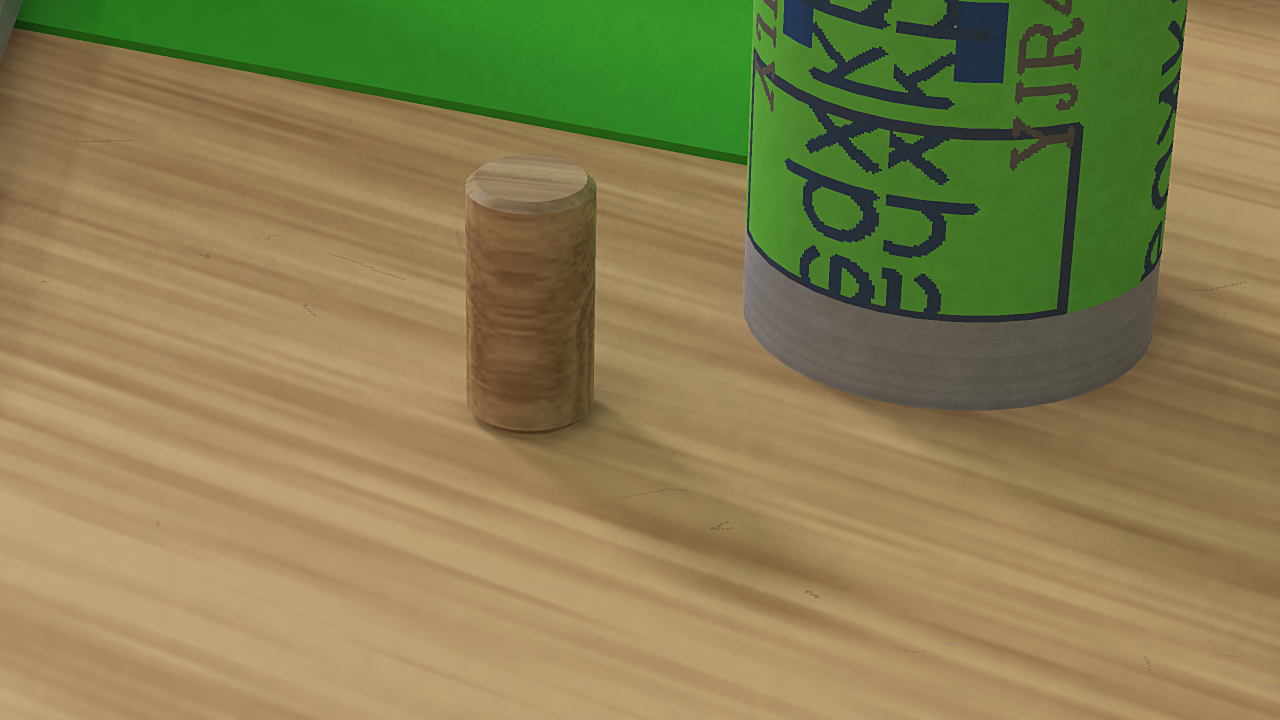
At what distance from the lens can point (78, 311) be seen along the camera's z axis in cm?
52.1

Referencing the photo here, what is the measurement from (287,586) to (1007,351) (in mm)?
116

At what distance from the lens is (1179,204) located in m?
0.56

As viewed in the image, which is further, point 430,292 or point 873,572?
point 430,292

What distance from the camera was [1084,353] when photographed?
499mm

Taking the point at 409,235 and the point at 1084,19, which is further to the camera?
the point at 409,235

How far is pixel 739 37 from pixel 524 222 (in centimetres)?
16.1

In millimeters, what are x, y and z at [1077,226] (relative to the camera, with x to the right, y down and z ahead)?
(65, -20, 487)

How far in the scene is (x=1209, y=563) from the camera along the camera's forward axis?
18.09 inches

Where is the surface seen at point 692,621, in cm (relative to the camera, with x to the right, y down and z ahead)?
(0.7, 3.5, 44.4)

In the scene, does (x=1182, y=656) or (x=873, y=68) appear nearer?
(x=1182, y=656)

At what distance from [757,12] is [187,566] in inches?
4.79

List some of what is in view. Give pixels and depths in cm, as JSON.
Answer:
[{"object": "cylinder", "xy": [530, 293], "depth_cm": 47.6}]

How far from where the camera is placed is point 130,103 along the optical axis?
0.59m

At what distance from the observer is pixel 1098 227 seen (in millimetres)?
489

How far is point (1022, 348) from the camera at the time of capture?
493 mm

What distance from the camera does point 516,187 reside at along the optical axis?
0.47 m

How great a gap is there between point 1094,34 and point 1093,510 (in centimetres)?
6.8
